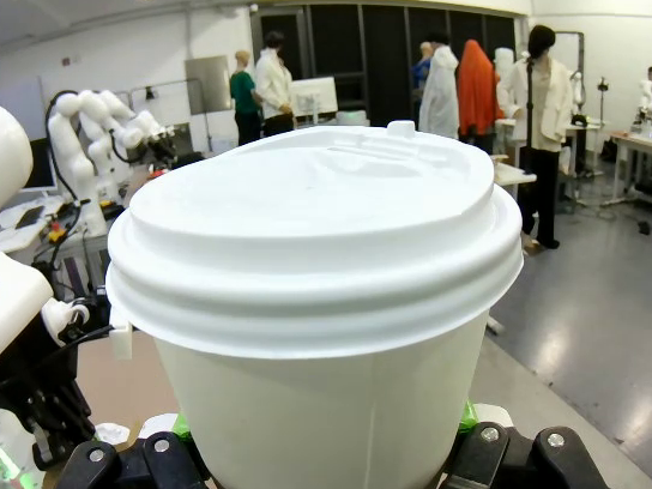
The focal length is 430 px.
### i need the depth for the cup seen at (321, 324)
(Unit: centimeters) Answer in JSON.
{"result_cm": 6.0}

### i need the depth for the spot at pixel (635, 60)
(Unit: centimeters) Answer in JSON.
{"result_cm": 501.3}

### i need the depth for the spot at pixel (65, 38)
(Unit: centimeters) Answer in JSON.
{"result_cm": 476.1}

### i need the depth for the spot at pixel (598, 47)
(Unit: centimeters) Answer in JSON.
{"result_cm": 568.2}

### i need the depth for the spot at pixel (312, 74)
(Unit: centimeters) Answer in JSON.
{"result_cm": 621.5}

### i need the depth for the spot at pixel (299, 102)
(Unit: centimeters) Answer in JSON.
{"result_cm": 474.8}

